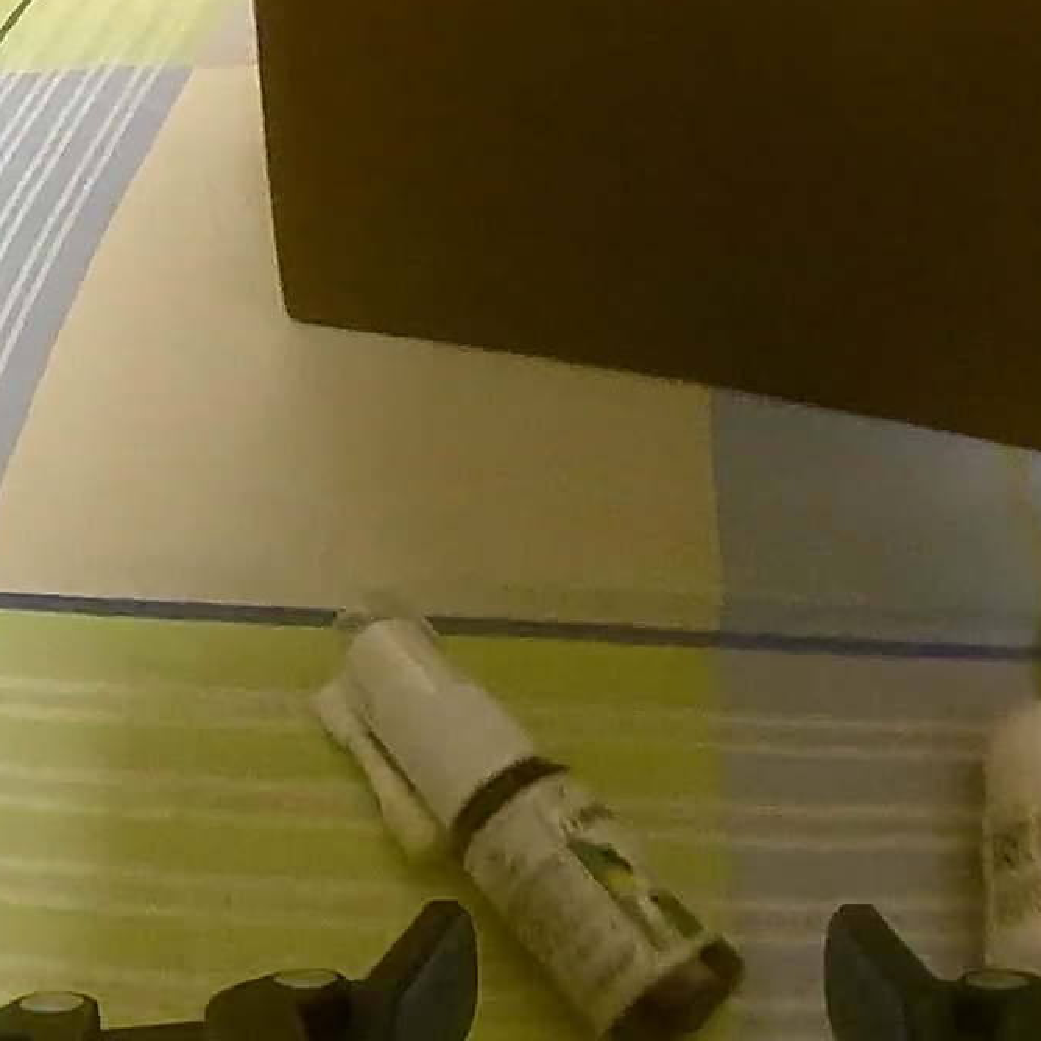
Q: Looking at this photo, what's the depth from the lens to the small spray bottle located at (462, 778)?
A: It's roughly 182mm from the lens.
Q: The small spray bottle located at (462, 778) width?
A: I'd estimate 22mm.
